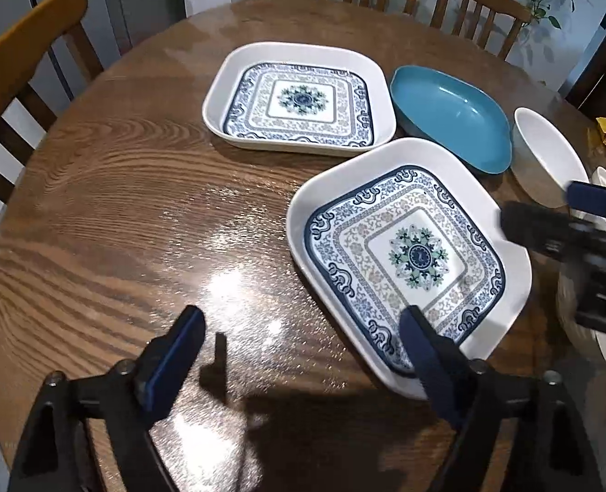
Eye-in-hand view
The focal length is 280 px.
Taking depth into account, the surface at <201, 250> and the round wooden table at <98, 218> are 8.7 cm apart.
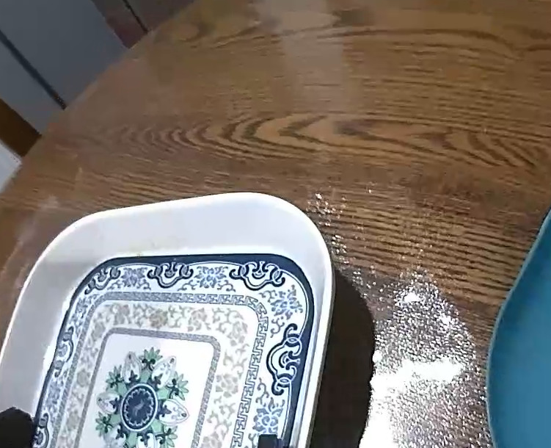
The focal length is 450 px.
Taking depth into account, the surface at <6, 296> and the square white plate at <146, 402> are 13.7 cm apart.
